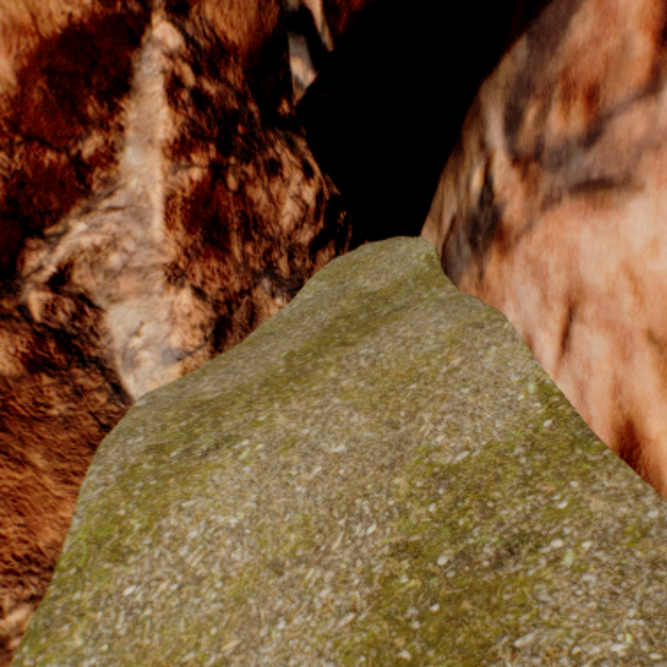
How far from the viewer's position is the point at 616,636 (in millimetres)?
2697

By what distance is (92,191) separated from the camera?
6837 mm

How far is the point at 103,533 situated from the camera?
5113 mm

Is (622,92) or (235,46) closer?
(622,92)

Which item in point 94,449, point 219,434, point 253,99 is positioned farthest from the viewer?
point 253,99

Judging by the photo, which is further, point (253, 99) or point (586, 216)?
point (253, 99)

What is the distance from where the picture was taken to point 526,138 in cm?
552

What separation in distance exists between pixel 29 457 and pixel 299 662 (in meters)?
3.46

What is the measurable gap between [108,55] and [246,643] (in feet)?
18.7

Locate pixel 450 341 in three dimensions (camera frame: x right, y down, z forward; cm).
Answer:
(125, 11, 584)

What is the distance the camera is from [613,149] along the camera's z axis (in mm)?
4093

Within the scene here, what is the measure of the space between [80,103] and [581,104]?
479 centimetres

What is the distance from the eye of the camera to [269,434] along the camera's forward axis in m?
5.47

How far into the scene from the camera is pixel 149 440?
20.1ft

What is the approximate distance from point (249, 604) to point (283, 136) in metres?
6.66

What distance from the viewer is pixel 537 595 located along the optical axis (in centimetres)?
318

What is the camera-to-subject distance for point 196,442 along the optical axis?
228 inches

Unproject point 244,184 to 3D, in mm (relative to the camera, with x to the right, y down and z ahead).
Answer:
(-1093, -1860, 7989)

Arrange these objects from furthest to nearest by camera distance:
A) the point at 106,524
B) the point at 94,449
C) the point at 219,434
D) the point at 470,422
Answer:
the point at 94,449 → the point at 219,434 → the point at 106,524 → the point at 470,422

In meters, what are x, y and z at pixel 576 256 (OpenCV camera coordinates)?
(1.99, -0.61, 4.54)

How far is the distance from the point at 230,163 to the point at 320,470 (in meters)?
4.43

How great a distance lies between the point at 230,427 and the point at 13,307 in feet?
8.42

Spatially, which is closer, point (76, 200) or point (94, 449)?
point (94, 449)
